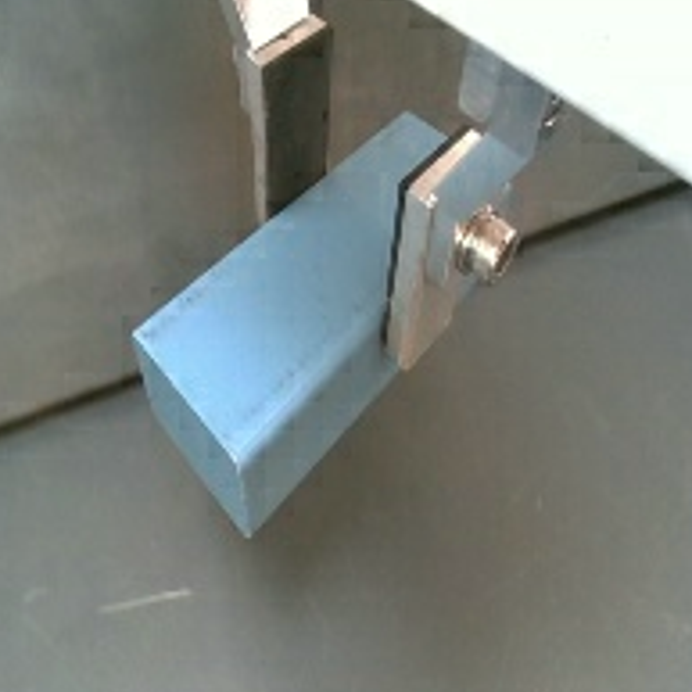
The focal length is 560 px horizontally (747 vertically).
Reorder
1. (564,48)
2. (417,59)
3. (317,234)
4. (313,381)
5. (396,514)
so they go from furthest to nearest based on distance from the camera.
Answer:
(417,59)
(396,514)
(317,234)
(313,381)
(564,48)

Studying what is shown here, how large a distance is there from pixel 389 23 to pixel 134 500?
17.2 cm

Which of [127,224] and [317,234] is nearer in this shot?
[317,234]

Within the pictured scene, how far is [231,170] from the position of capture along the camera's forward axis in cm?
22.0

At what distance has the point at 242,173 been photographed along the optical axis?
22.1cm

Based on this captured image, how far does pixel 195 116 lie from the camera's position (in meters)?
0.214

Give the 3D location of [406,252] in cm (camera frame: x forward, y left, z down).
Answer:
(12.5, -1.3, -1.5)

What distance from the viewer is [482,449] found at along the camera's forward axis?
0.698 feet

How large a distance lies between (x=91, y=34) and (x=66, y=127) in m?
0.027

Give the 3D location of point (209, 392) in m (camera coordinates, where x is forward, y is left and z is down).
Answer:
(0.130, 0.032, 0.008)

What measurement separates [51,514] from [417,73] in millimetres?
193

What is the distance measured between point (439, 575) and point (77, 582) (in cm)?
12.2

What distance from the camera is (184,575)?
0.184 metres

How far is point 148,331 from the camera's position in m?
0.138

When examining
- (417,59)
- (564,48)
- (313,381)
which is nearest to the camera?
(564,48)

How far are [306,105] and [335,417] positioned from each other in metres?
0.064

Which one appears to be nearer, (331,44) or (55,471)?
(331,44)

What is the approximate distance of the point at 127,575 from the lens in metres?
0.184

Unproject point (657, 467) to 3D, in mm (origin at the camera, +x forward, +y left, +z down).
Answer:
(211, -115, 34)

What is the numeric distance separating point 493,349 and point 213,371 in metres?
0.140

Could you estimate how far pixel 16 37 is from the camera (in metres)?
0.194

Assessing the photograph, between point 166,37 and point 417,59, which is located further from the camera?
point 417,59

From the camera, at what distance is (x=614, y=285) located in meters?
0.258
